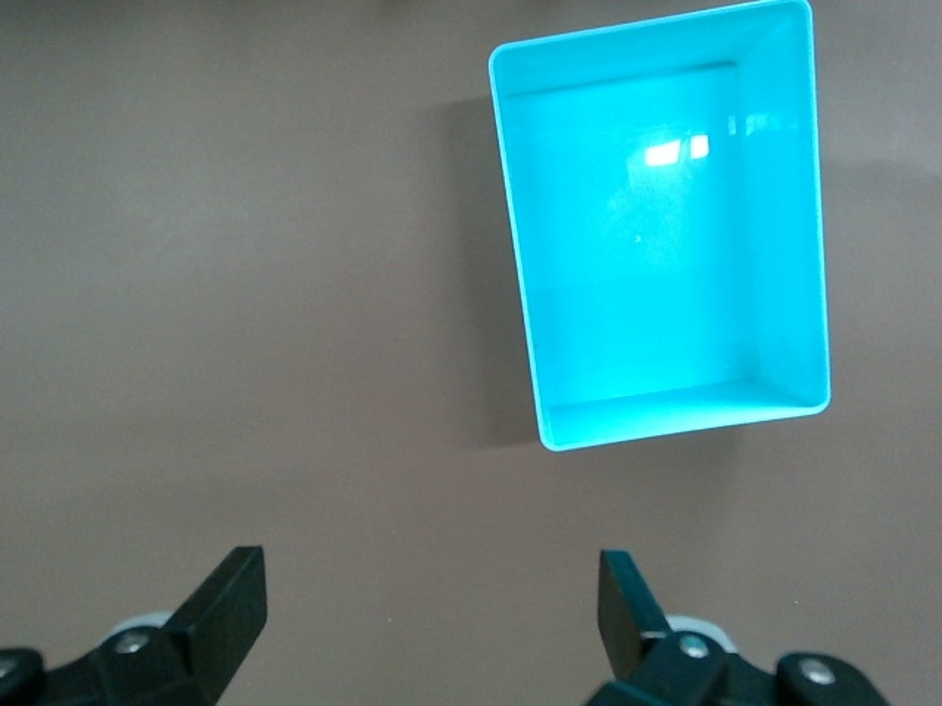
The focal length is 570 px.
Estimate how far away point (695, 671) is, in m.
0.097
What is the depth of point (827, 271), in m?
0.544
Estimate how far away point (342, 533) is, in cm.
59.8
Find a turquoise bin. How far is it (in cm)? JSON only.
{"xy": [658, 138], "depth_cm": 52.6}
